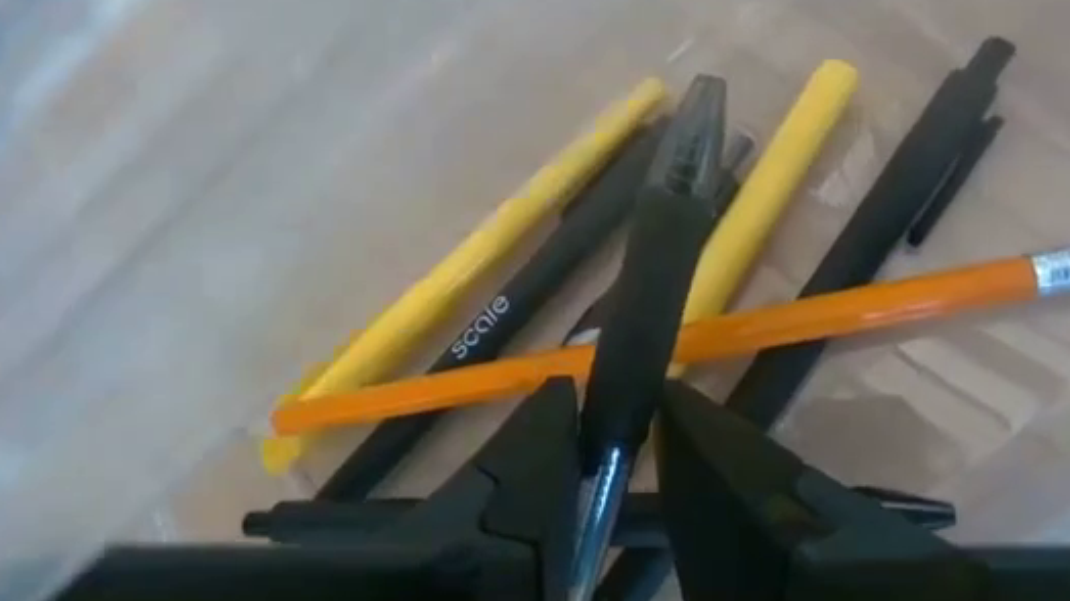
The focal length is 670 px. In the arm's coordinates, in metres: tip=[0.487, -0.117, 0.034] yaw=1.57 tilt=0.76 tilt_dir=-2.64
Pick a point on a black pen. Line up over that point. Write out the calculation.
Black pen: pixel (629, 326)
Going straight down, the gripper lands at: (627, 419)
Offset right in the picture ≈ 0.005 m
Offset up in the picture ≈ 0.012 m
Picture right, in the arm's axes = (cos(yaw), sin(yaw)) = (cos(1.57), sin(1.57)) = (0.001, 1.000)
Picture up, in the arm's axes = (-sin(yaw), cos(yaw)) = (-1.000, 0.001)
Move = offset right × picture right + offset up × picture up = 0.005 × (0.001, 1.000) + 0.012 × (-1.000, 0.001) = (-0.012, 0.005) m
New position = tip + move = (0.487, -0.117) + (-0.012, 0.005) = (0.475, -0.112) m
Distance to move = √((-0.012)² + 0.005²) = 0.013 m
Lined up to begin with (within 0.02 m)? 0.013 < 0.02, so yes
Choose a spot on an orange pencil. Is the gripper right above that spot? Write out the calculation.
Orange pencil: pixel (870, 301)
Going straight down, the gripper lands at: (627, 419)
Offset right in the picture ≈ 0.039 m
Offset up in the picture ≈ 0.022 m
Picture right, in the arm's axes = (cos(yaw), sin(yaw)) = (cos(1.57), sin(1.57)) = (0.001, 1.000)
Picture up, in the arm's axes = (-sin(yaw), cos(yaw)) = (-1.000, 0.001)
Move = offset right × picture right + offset up × picture up = 0.039 × (0.001, 1.000) + 0.022 × (-1.000, 0.001) = (-0.022, 0.039) m
New position = tip + move = (0.487, -0.117) + (-0.022, 0.039) = (0.465, -0.078) m
Distance to move = √((-0.022)² + 0.039²) = 0.045 m
Lined up (within 0.02 m)? 0.045 ≥ 0.02, so no
